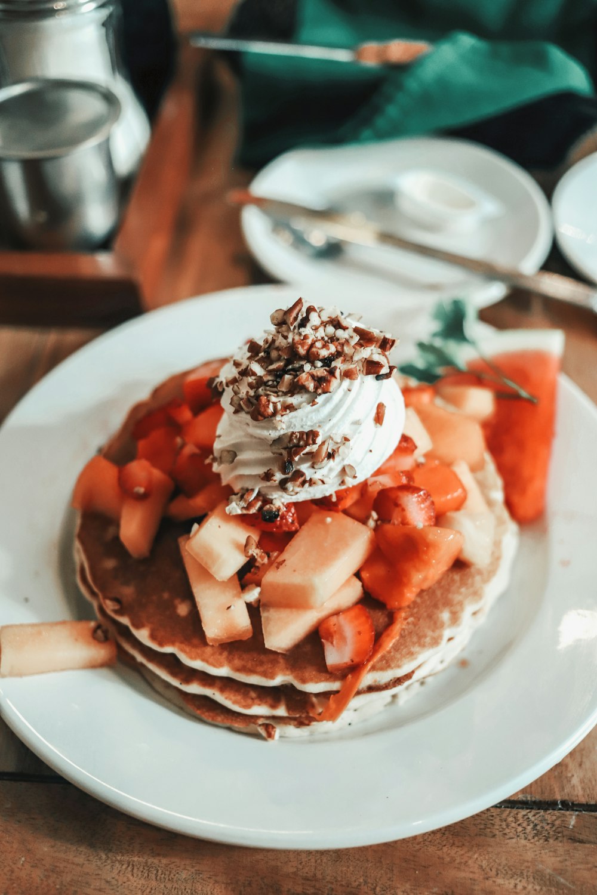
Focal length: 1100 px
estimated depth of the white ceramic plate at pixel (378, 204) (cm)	56.7
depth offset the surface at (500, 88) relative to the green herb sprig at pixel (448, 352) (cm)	10.8
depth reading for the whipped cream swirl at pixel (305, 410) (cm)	36.0
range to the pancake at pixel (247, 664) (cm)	36.3
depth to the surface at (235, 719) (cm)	36.3
